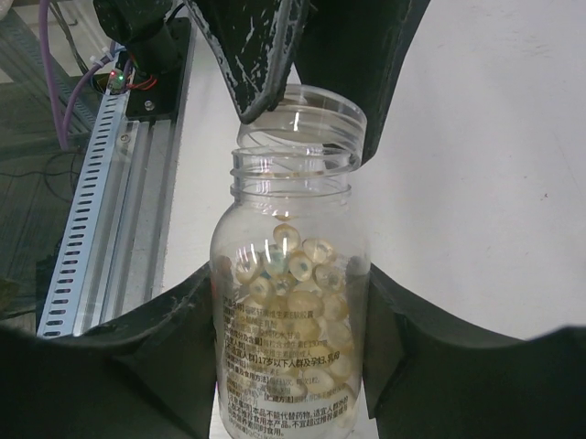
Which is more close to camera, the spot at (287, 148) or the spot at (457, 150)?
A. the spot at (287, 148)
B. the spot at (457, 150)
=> A
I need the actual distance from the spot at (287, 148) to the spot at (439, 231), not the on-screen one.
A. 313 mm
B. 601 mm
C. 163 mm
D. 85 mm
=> A
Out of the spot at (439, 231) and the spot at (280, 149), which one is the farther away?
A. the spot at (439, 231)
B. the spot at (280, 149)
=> A
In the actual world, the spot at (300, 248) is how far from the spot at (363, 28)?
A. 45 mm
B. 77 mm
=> B
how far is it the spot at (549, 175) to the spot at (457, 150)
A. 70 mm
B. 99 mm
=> B
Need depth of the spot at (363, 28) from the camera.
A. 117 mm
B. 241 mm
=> A
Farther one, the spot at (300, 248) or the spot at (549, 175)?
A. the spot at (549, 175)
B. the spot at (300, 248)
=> A
